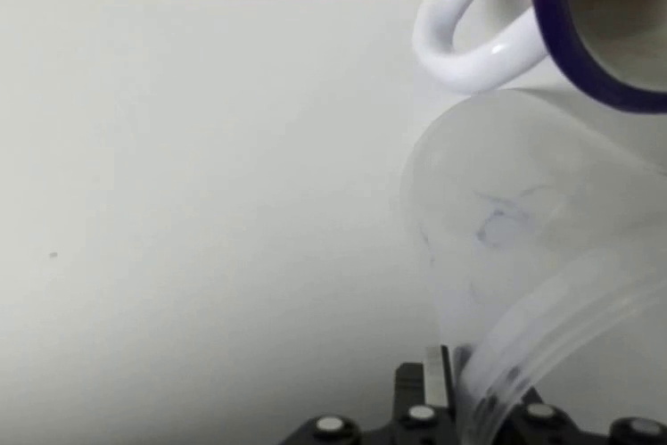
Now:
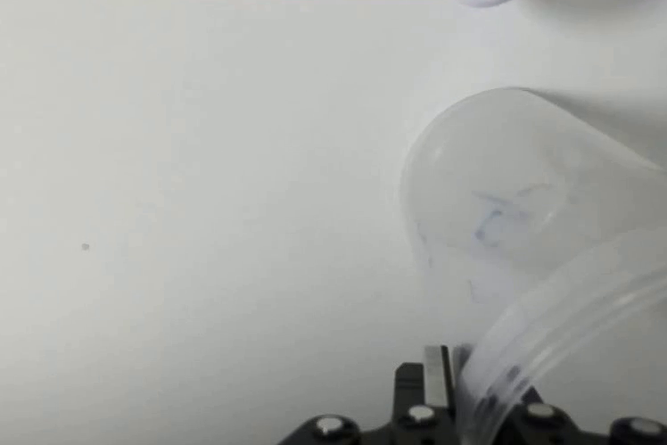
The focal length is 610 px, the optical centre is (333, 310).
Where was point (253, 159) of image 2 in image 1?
[222, 172]
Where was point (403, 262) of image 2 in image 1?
[370, 259]
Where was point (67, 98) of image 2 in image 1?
[26, 119]
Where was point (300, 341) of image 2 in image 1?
[269, 326]
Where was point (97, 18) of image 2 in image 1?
[54, 42]
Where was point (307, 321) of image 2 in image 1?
[275, 310]
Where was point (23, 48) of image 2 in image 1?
out of view
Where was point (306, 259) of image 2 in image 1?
[275, 258]
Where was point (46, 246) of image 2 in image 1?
[12, 253]
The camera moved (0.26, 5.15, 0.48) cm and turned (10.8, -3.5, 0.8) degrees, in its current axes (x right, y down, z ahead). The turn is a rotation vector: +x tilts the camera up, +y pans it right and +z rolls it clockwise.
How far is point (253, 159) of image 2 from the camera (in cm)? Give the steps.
Same point in image 1: (222, 172)
Lens distortion: small
With the camera's turn undone = (222, 172) rotated by (-10.8, 3.5, -0.8) degrees = (261, 291)
Disparity in y = 291 − 159 = 132 px
Pixels from centre = 291 − 310 = -19 px
Depth = (focal length × move down − pixels from centre × move ahead) ÷ disparity = (610 × 5.15 − (-19) × 0.48) ÷ 132 = (3141.5 − (-9.12)) ÷ 132 = 3150.62 ÷ 132 = 23.9 cm
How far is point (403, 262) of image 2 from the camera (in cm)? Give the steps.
Same point in image 1: (370, 259)
Lens distortion: small
With the camera's turn undone = (370, 259) rotated by (-10.8, 3.5, -0.8) degrees = (408, 374)
Disparity in y = 374 − 262 = 112 px
Pixels from centre = 374 − 310 = 64 px
Depth = (focal length × move down − pixels from centre × move ahead) ÷ disparity = (610 × 5.15 − 64 × 0.48) ÷ 112 = (3141.5 − 30.72) ÷ 112 = 3110.78 ÷ 112 = 27.8 cm
